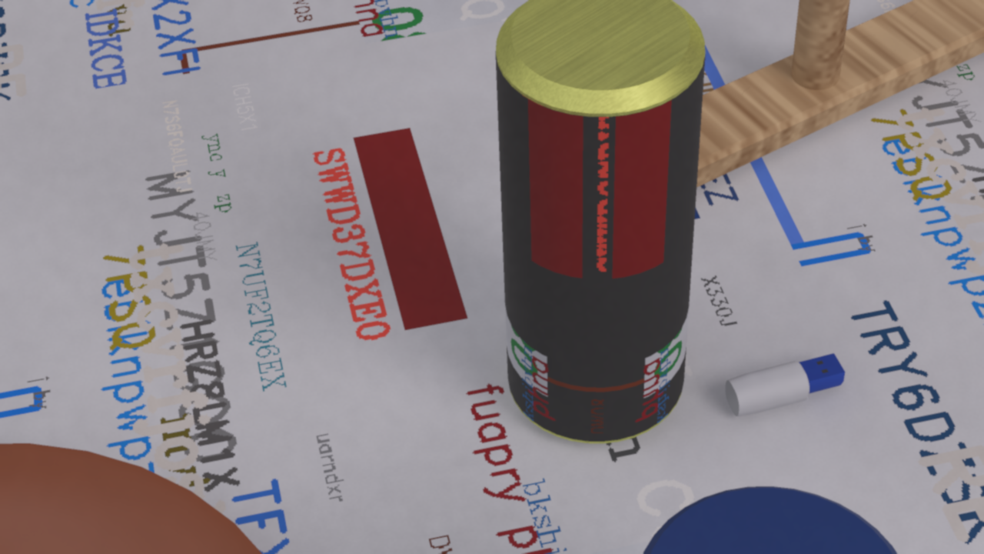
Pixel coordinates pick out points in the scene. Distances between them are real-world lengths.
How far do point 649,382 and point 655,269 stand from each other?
0.046m

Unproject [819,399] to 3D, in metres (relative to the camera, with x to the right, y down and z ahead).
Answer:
(0.098, 0.037, 0.552)

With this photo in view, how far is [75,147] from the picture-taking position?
64.3 centimetres

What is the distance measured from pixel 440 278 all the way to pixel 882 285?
5.54 inches

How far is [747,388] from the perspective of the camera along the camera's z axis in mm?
542

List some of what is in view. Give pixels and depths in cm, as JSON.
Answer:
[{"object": "can", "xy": [598, 209], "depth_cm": 47.1}]

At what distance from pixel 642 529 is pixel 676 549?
0.405 ft

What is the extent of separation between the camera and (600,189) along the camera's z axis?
466mm

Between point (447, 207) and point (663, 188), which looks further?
point (447, 207)

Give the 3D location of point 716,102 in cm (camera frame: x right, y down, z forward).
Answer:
(7.7, -6.0, 63.1)

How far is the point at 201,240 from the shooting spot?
60.9cm

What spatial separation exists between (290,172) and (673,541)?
272 millimetres

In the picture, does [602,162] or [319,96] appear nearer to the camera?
[602,162]

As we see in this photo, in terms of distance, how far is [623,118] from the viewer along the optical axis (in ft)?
1.474

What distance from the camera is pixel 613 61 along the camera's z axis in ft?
1.494

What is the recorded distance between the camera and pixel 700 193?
617mm

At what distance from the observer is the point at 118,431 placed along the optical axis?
55.2 cm

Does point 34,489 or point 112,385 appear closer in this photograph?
point 34,489
